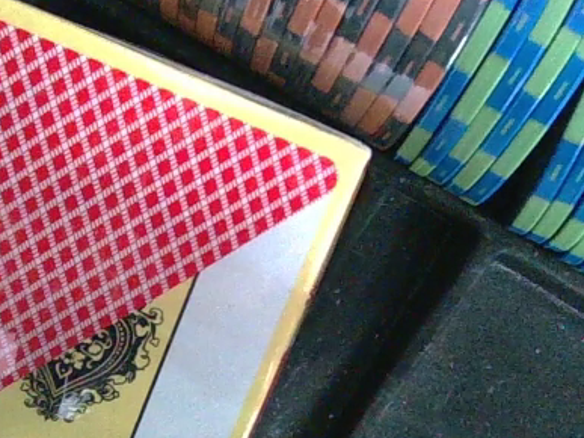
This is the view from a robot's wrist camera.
[request] From the camera, how far is the surface at (195, 407)?
[1] 194 millimeters
[2] 94 millimeters
[3] 22 millimeters
[4] 45 millimeters
[reply] [2]
[request] Depth difference? the surface at (539, 373) vs. the surface at (299, 9).
[1] 71 millimeters
[2] 26 millimeters
[3] 43 millimeters
[reply] [3]
[request] Estimate the distance between the camera and the surface at (498, 417).
[1] 131 millimeters
[2] 223 millimeters
[reply] [1]
[request] Taking the surface at (112, 381) as the closer one, how much farther is the surface at (293, 423)?
[1] 36 millimeters
[2] 24 millimeters
[3] 54 millimeters
[reply] [1]
[request] How far away from the viewer does the surface at (144, 326) sit?
[1] 131 millimeters
[2] 92 millimeters
[reply] [2]
